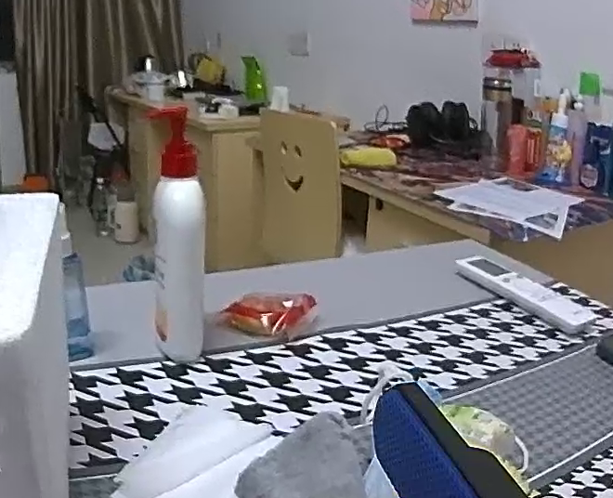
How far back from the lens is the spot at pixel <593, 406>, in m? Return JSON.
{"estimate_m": 0.421}
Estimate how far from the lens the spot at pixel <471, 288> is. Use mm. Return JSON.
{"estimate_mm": 646}
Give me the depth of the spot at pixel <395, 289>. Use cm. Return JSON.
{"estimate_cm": 62.4}
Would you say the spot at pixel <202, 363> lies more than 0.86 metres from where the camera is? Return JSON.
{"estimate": false}
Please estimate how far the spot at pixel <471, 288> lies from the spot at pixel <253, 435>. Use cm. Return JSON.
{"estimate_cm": 37.2}
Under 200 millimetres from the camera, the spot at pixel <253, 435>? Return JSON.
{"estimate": false}
